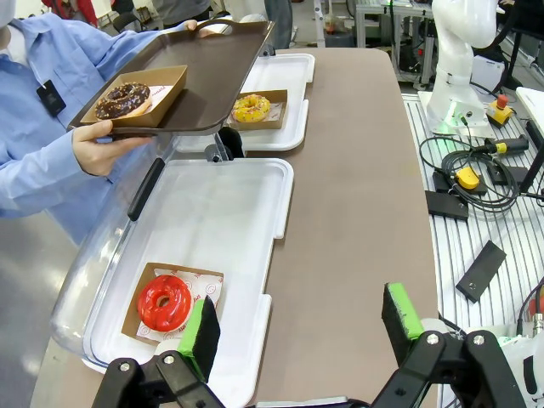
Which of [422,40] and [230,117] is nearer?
[230,117]

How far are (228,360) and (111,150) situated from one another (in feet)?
1.09

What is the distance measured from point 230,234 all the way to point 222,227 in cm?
2.2

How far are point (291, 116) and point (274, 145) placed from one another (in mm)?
130

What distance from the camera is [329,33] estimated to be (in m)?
2.48

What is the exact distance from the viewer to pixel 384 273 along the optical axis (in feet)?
1.53

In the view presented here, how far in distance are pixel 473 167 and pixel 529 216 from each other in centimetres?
23.3

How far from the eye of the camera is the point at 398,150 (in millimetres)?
645

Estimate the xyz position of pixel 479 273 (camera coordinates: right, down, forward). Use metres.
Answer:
(0.507, 0.148, 0.597)

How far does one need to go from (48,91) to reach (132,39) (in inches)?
9.78

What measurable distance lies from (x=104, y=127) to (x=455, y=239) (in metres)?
0.78

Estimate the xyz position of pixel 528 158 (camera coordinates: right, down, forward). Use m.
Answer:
(0.854, -0.169, 0.731)

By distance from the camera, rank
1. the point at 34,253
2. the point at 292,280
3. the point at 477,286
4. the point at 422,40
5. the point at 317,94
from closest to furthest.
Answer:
1. the point at 292,280
2. the point at 477,286
3. the point at 317,94
4. the point at 34,253
5. the point at 422,40

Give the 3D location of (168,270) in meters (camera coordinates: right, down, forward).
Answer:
(-0.156, 0.097, 0.474)

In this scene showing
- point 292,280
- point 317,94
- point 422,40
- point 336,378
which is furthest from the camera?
point 422,40

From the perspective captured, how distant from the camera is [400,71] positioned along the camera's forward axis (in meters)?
2.42

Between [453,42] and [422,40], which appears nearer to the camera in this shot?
[453,42]

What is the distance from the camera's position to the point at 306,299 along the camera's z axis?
0.45m

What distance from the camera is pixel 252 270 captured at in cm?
47.2

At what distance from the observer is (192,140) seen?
670mm

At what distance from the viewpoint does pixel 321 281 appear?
46.7 cm

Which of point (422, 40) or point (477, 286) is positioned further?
point (422, 40)

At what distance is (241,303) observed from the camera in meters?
0.44
